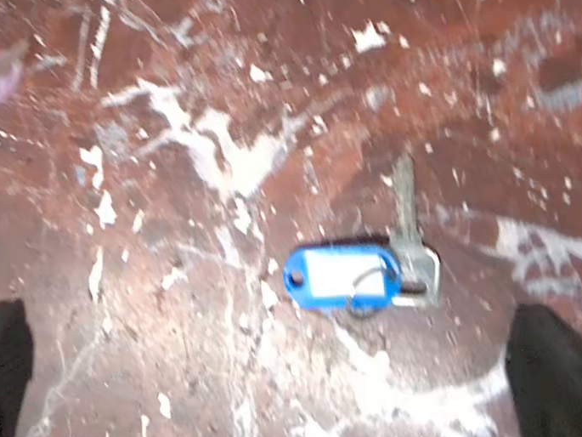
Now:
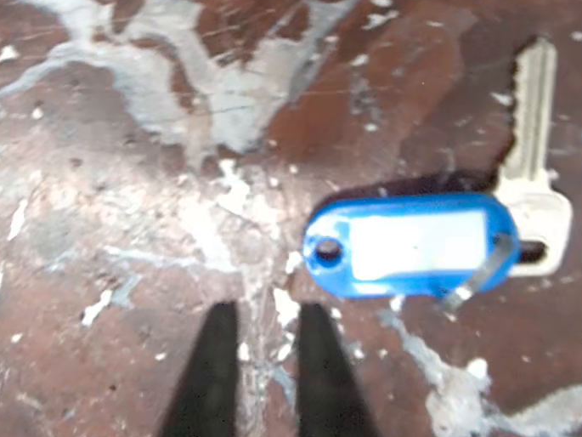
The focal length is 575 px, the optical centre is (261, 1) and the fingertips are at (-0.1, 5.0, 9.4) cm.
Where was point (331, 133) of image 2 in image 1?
[293, 191]
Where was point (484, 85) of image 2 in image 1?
[376, 171]
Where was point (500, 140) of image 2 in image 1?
[386, 205]
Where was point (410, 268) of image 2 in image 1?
[342, 293]
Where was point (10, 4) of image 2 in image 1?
[147, 110]
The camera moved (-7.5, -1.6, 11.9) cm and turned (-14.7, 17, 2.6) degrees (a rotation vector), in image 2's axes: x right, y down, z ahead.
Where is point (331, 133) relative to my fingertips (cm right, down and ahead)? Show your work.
In image 1: (293, 191)
Lens distortion: small
Without the rotation = (293, 191) rotated by (14.7, -17, -2.6) degrees = (127, 41)
Disparity in x = 127 − 331 = -204 px
Pixels from centre = 127 − 261 = -134 px
Depth = (focal length × move right − pixels from centre × move ahead) / disparity = (575 × (-7.5) − (-134) × 11.9) / (-204) = (-4312.5 − (-1594.6)) / (-204) = -2717.9 / (-204) = 13.3 cm
Right of the camera ≈ 1.6 cm
Down from the camera ≈ 2.9 cm
From the fingertips = (right, down, depth) − fingertips = (1.6, 2.9, 13.3) − (-0.1, 5.0, 9.4) = (1.7, -2.1, 3.9) cm
Between the fingers? no
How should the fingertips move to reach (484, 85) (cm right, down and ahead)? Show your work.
In image 1: (376, 171)
Lens distortion: small
Without the rotation = (376, 171) rotated by (14.7, -17, -2.6) degrees = (206, 15)
Disparity in x = 206 − 484 = -278 px
Pixels from centre = 206 − 261 = -55 px
Depth = (focal length × move right − pixels from centre × move ahead) / disparity = (575 × (-7.5) − (-55) × 11.9) / (-278) = (-4312.5 − (-654.5)) / (-278) = -3658 / (-278) = 13.2 cm
Right of the camera = (x − centre x) × depth / focal length = (484 − 261) × 13.2 / 575 = 5.1 cm
Down from the camera = (y − centre y) × depth / focal length = (85 − 1) × 13.2 / 575 = 1.9 cm
From the fingertips = (right, down, depth) − fingertips = (5.1, 1.9, 13.2) − (-0.1, 5.0, 9.4) = (5.2, -3.1, 3.8) cm
Between the fingers? no
